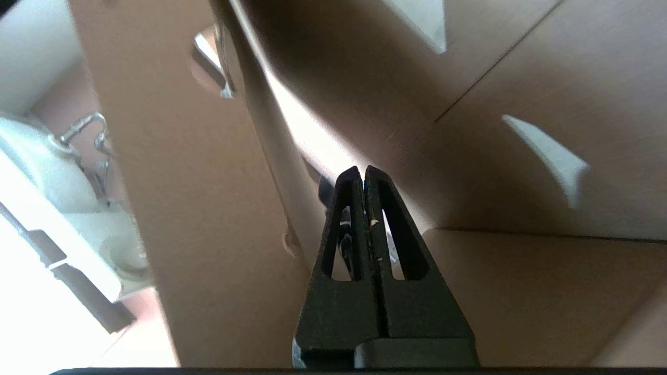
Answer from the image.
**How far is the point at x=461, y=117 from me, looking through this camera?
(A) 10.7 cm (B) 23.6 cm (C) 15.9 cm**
C

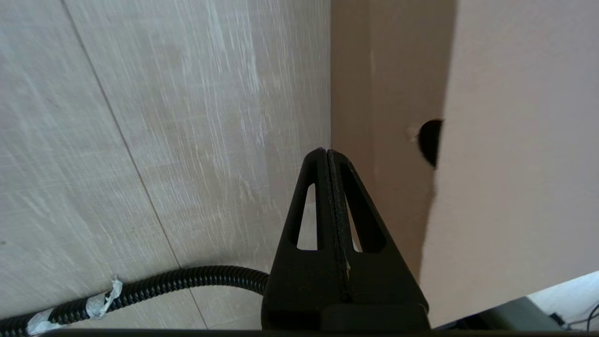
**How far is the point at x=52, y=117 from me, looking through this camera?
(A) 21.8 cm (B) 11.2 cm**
A

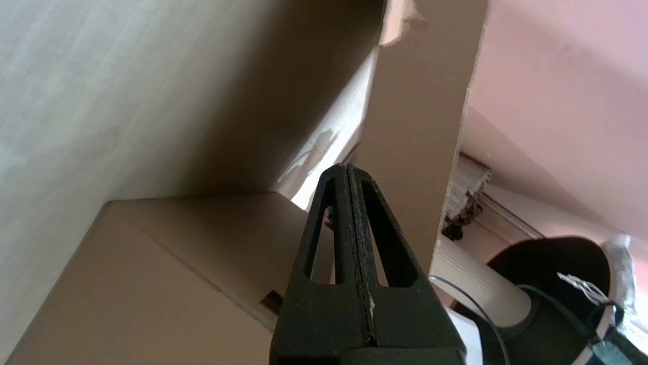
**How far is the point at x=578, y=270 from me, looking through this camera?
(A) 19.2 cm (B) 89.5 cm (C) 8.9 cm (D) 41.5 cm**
B

